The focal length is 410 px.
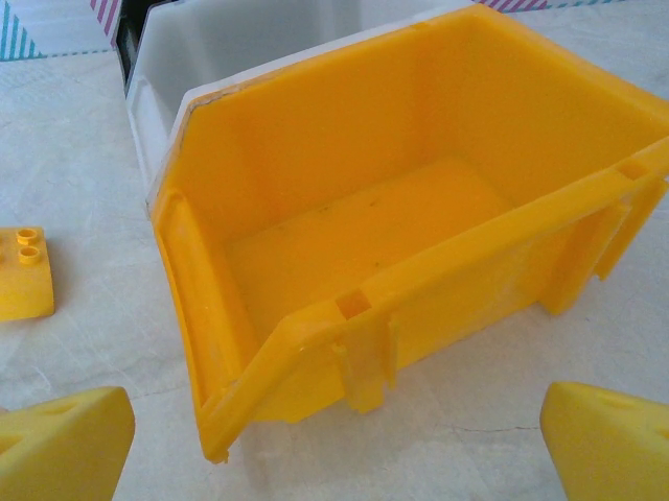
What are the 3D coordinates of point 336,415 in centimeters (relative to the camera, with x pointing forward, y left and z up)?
(15.8, -0.3, -6.3)

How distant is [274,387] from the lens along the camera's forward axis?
0.347 feet

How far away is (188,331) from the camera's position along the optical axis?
14.8 cm

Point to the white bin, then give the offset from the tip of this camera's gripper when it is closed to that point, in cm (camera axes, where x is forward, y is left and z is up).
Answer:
(230, 42), offset (16.5, 6.4, 16.8)

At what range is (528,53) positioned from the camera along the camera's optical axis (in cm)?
16.5

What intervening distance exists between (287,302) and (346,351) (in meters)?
0.085

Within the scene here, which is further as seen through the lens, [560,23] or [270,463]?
[560,23]

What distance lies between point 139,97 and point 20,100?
0.203m

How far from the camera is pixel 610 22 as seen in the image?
31.9 cm

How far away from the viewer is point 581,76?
0.492 feet

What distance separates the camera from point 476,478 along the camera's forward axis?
0.455ft

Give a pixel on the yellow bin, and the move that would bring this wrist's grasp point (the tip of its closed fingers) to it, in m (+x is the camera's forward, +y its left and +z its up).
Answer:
(418,282), offset (0.008, -0.020, 0.028)

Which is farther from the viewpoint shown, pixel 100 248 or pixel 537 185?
pixel 100 248

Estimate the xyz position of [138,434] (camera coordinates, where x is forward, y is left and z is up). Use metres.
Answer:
(0.163, 0.077, -0.073)

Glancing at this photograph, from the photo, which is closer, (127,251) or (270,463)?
(270,463)

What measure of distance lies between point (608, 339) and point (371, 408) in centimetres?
9.9

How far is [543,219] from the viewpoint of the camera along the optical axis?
0.108 metres

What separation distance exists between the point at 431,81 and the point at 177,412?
0.613ft

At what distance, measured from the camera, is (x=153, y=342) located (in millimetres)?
190
